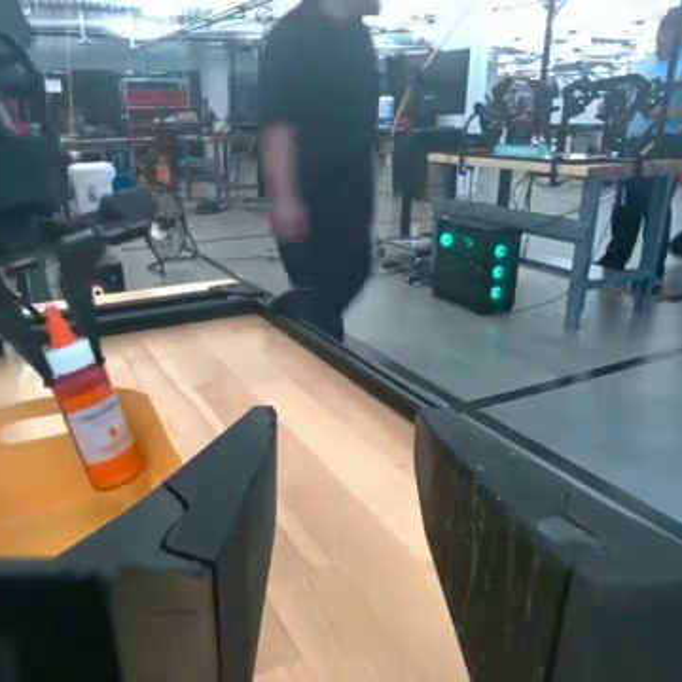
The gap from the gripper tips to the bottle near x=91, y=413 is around 281 mm.
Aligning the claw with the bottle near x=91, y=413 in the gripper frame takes 126 mm to the left and 110 mm down.
